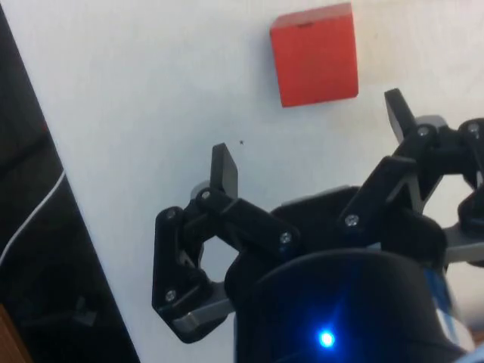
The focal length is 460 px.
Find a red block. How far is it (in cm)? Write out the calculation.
Pixel: (313, 41)
Edge pixels: (275, 61), (355, 49)
Apparent span = √((355 - 275)² + (61 - 49)²) = 81 px
Physical span ≈ 4.8 cm
Distance = focal length × physical span / apparent span = 460 × 4.8 / 81 = 27.3 cm
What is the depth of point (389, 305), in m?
0.107
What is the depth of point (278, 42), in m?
0.278
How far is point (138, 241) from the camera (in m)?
0.437
